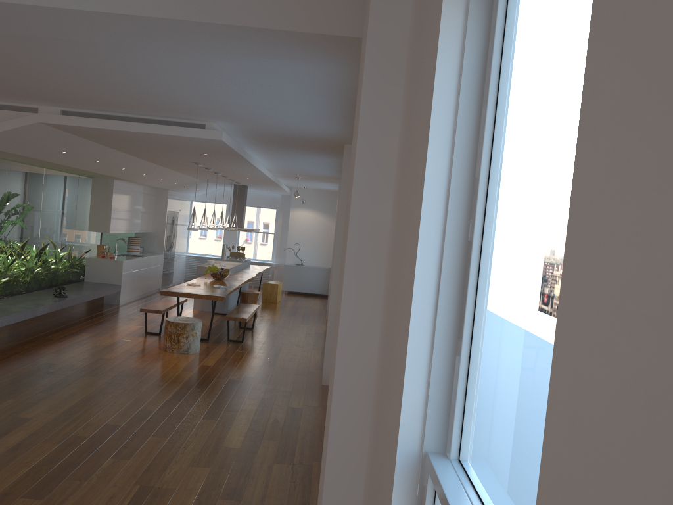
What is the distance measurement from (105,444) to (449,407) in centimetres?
390

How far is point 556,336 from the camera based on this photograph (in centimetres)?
44

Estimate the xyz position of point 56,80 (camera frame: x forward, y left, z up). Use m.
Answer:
(4.52, 2.18, 1.33)

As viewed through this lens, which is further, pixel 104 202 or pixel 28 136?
pixel 104 202

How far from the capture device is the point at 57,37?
9.96 feet

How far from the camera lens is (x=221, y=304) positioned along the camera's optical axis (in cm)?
1086

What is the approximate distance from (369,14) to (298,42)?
1.01 metres

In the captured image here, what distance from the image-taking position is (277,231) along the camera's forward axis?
15.7 m

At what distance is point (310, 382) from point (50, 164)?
465cm

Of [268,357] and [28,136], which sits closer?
[28,136]

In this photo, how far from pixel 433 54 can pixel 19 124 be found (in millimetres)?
5629

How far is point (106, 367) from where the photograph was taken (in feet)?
21.1

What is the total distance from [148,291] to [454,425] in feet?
38.9

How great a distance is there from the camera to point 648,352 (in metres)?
0.31

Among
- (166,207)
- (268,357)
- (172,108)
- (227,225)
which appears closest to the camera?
(172,108)

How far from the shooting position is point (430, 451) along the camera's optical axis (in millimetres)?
1185

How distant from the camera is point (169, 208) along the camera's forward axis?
1329 centimetres

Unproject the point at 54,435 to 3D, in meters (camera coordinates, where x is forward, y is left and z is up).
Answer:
(4.44, 2.14, -1.39)

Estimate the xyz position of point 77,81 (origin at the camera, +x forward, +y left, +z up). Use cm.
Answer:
(447, 199, 131)

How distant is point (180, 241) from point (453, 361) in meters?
13.9

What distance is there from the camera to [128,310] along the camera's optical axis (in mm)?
10198

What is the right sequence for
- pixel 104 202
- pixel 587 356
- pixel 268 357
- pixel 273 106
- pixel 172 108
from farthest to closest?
pixel 104 202
pixel 268 357
pixel 172 108
pixel 273 106
pixel 587 356

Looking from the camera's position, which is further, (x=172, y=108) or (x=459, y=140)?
(x=172, y=108)
